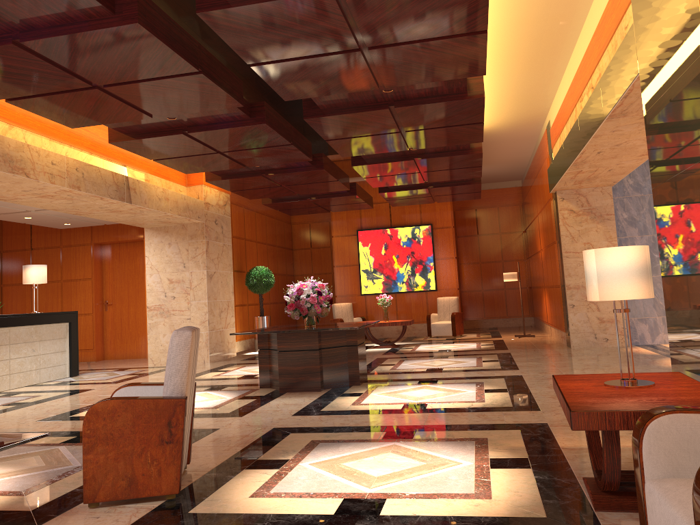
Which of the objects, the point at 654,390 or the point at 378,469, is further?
the point at 378,469

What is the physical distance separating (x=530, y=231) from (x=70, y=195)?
1115 cm

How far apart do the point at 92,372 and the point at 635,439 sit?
35.2ft

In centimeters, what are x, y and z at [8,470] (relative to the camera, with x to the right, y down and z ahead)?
(-246, 167, 436)

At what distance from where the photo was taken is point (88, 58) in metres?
5.24

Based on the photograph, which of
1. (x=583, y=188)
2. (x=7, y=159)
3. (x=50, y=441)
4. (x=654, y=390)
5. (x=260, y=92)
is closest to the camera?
(x=654, y=390)

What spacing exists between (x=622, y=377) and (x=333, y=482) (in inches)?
69.0

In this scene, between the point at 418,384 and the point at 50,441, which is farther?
the point at 418,384

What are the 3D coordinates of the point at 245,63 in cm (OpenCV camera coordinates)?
(-134, -225, 780)

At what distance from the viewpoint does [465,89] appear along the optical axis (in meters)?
6.92

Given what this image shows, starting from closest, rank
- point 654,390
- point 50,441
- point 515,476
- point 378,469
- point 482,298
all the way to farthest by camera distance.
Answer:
point 654,390, point 515,476, point 378,469, point 50,441, point 482,298

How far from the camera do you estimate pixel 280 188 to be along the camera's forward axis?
11751 mm

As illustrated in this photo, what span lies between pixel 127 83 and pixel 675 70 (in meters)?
4.73

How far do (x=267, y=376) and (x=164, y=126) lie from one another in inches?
135

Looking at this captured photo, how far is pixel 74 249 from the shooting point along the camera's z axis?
45.8ft

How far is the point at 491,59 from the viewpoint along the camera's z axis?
26.9ft

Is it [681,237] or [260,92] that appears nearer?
[681,237]

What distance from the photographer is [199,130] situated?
25.1 ft

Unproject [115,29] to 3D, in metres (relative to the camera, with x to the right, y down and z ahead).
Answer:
(-1.84, -1.63, 4.74)

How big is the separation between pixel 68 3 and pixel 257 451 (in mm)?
3596

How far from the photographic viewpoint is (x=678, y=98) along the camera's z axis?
400 cm

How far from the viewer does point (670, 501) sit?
2004 mm

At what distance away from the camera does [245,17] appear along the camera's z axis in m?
4.66
